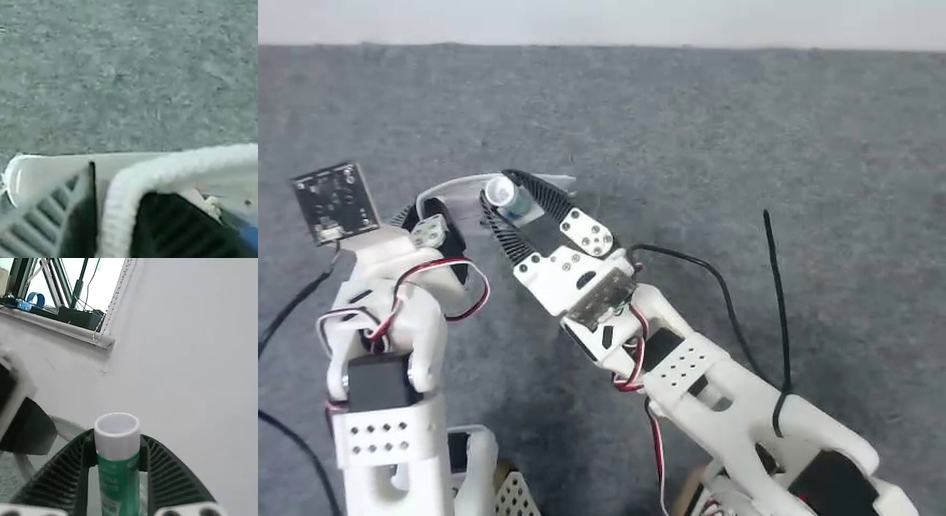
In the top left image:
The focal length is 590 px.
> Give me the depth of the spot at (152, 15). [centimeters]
Its depth is about 37 cm.
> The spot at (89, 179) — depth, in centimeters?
Looks like 13 cm.
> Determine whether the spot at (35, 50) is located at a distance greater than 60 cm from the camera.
no
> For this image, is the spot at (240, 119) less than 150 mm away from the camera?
no
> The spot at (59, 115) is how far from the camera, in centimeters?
It's about 32 cm away.
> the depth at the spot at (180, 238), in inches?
Estimated at 4 in.
